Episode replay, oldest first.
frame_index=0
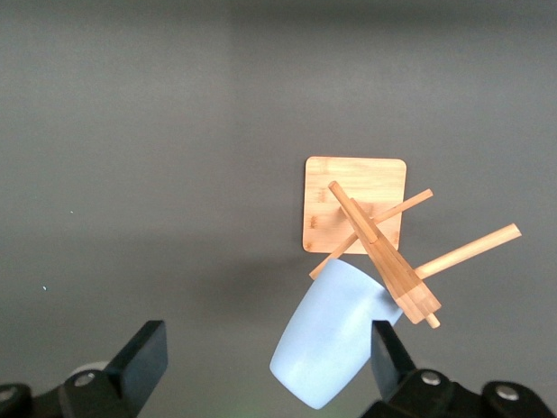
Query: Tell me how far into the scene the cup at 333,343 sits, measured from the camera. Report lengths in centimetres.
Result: 26.8 centimeters.
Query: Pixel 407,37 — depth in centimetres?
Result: The camera is 52.1 centimeters from pixel 407,37.
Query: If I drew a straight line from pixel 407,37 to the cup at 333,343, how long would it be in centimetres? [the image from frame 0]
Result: Best guess: 46.9 centimeters.
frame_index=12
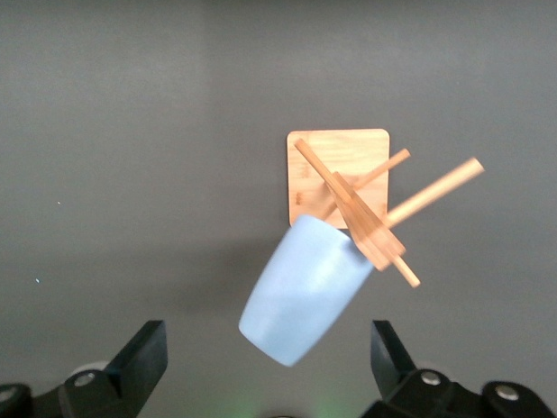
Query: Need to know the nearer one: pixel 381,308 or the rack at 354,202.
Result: The rack at 354,202, it seems.
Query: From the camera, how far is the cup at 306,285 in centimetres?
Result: Estimated at 26.3 centimeters.
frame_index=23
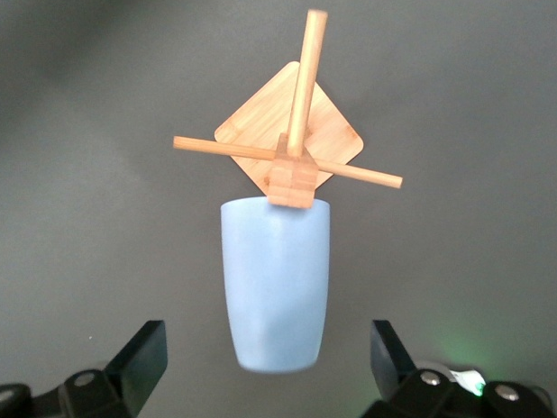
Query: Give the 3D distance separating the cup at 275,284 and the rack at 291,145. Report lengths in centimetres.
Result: It's about 8.4 centimeters.
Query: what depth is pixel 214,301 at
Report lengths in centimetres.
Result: Looks like 57.9 centimeters.
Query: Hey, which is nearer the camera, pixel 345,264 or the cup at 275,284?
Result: Should be the cup at 275,284.
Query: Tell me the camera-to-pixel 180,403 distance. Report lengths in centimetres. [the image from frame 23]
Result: It's roughly 63.1 centimeters from the lens.
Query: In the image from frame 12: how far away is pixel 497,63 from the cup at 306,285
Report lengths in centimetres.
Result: It's about 49.0 centimeters.
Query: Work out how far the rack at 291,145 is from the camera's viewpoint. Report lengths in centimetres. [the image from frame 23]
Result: It's 20.4 centimeters away.
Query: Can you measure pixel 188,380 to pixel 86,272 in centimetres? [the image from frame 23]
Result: That's roughly 25.7 centimeters.
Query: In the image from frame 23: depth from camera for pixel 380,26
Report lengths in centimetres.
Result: Estimated at 47.2 centimeters.
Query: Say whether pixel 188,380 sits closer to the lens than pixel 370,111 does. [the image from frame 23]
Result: Nope
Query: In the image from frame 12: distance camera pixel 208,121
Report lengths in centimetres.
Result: Pixel 208,121 sits about 56.2 centimeters away.
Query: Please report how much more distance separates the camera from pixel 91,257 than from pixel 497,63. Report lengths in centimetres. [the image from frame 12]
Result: About 10.3 centimeters.
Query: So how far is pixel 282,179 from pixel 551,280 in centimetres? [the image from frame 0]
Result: I get 49.7 centimeters.
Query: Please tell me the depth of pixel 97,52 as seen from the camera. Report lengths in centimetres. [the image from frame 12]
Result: Depth: 54.9 centimeters.
